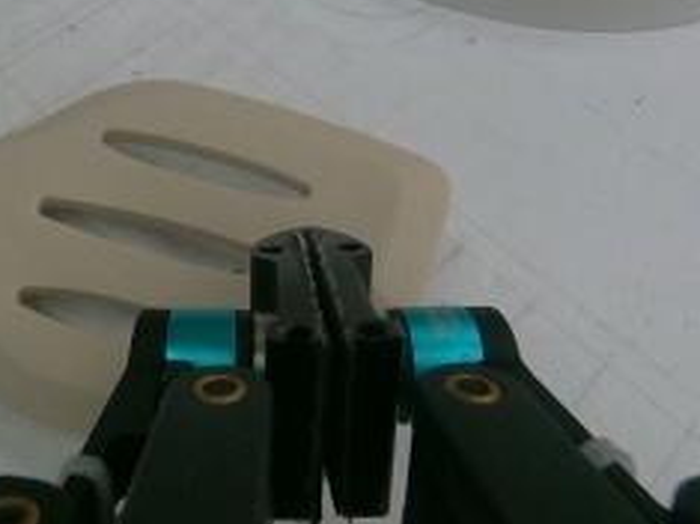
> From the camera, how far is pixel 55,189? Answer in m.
roughly 0.143 meters
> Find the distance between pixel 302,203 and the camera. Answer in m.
roughly 0.145 meters
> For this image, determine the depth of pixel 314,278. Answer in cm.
roughly 9.8 centimeters
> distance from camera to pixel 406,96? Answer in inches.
roughly 6.9 inches
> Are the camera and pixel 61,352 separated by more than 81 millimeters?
yes
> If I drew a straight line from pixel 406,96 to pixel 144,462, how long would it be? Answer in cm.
roughly 13.8 centimeters
